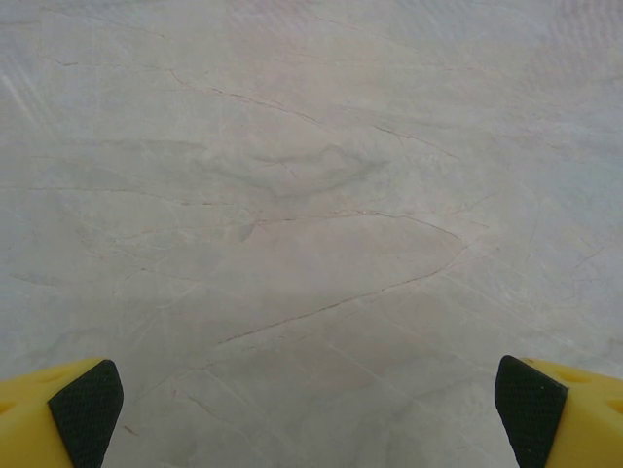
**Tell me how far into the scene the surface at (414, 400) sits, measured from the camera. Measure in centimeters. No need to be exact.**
14 cm

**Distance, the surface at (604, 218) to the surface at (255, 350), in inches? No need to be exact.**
7 in

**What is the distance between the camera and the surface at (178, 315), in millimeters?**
151 mm

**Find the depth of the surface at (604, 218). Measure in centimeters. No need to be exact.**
19 cm

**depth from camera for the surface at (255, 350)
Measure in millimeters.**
145 mm

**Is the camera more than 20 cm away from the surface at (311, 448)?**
nope

